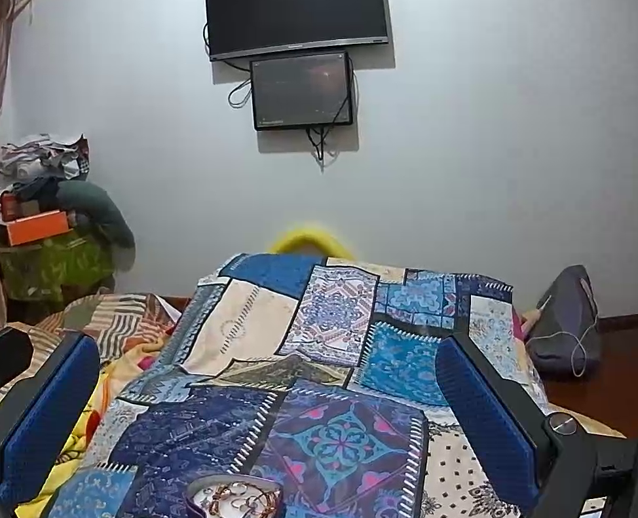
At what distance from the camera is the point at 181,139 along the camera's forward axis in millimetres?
1682

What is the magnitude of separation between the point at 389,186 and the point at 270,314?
92.0 centimetres

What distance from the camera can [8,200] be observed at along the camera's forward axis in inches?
56.01

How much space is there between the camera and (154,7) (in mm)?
1498

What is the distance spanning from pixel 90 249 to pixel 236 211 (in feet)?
2.40

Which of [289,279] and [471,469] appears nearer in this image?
[471,469]

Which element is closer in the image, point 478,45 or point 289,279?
point 289,279

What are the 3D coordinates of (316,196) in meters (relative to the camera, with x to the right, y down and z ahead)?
(-0.011, -0.261, 1.677)

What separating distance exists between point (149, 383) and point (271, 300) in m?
0.37

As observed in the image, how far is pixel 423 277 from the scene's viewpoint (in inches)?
39.34

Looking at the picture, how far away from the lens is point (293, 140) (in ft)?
5.30

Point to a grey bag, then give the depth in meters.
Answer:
(565, 323), 1.382 meters

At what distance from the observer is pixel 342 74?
1422mm

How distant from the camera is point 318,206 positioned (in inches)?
66.45

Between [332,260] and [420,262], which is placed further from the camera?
[420,262]

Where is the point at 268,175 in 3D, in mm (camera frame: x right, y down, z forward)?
(-212, -351, 1679)

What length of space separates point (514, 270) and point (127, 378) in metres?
1.55

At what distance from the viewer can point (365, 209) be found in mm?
1660
